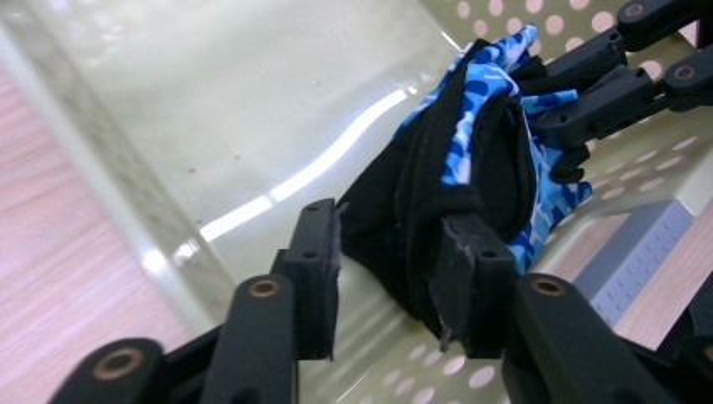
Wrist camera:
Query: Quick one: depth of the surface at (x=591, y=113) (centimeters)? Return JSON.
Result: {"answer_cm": 13.7}
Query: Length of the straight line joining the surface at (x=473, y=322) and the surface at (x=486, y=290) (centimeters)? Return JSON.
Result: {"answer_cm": 0.8}
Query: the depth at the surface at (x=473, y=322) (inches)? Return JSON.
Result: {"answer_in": 2.9}
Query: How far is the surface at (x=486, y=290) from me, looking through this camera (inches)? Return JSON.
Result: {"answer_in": 2.8}
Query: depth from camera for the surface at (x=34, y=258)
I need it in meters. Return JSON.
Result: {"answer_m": 0.153}
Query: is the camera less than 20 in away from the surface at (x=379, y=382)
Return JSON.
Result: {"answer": true}
